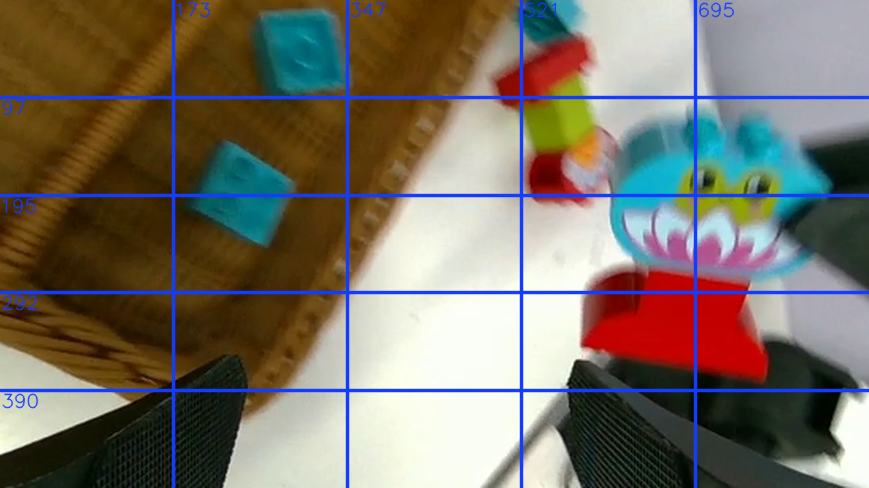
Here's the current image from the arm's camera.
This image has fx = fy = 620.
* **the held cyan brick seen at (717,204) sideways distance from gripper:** 86 millimeters to the right
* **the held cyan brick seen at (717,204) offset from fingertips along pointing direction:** 50 millimeters
